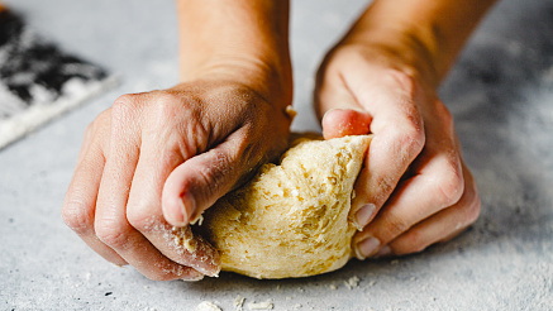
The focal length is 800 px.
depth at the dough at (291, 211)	39.5 centimetres
